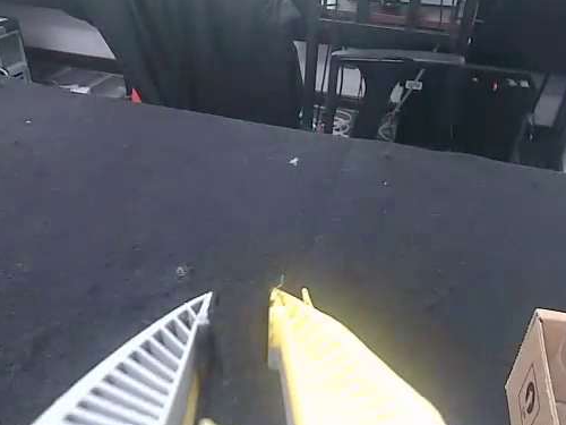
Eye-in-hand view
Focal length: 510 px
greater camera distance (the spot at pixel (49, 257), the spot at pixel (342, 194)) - the spot at pixel (342, 194)
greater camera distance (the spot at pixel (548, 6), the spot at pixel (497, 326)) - the spot at pixel (548, 6)
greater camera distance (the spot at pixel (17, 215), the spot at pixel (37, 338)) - the spot at pixel (17, 215)
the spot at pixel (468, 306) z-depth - 11 inches
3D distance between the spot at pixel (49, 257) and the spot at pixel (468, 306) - 10 inches
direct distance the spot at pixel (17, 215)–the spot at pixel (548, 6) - 59 inches
